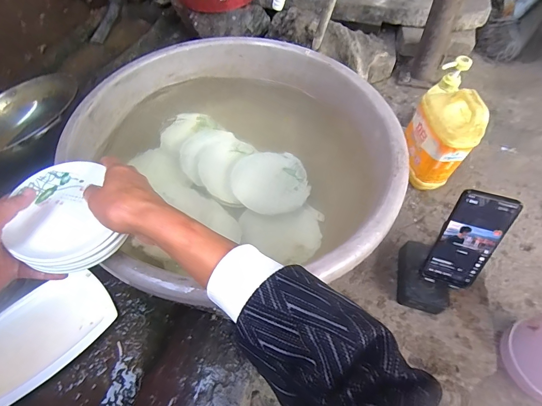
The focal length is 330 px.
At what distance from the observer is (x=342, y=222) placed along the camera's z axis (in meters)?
0.599

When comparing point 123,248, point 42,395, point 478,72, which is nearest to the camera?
point 123,248

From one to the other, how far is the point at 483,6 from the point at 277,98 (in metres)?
0.866

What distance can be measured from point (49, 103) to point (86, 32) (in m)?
0.425

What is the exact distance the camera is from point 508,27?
1.234 metres

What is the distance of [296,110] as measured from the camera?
73.0 centimetres

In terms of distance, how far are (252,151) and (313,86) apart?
0.185 metres

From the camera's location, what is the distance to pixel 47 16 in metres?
1.187

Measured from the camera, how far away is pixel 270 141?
755 millimetres

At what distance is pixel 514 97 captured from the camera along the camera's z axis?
1.127 meters

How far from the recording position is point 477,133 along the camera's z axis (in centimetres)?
63.3

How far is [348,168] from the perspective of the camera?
0.663 m

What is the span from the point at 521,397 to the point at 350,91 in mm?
669

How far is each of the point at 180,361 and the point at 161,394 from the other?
2.53 inches

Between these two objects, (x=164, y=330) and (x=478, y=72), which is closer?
(x=164, y=330)

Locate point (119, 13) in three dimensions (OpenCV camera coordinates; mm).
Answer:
(-572, -716, 1196)

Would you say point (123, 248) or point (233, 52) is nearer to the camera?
point (123, 248)

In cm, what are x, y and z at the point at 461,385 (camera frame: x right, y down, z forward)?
(30.7, 29.8, 57.4)

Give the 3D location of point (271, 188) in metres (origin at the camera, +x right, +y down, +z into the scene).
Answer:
(0.000, -0.028, 0.647)

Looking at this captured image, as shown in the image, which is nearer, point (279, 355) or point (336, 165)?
point (279, 355)

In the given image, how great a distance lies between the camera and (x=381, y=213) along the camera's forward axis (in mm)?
469

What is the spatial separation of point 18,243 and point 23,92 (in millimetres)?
752

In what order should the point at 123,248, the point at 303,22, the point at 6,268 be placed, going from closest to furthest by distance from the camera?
the point at 6,268, the point at 123,248, the point at 303,22
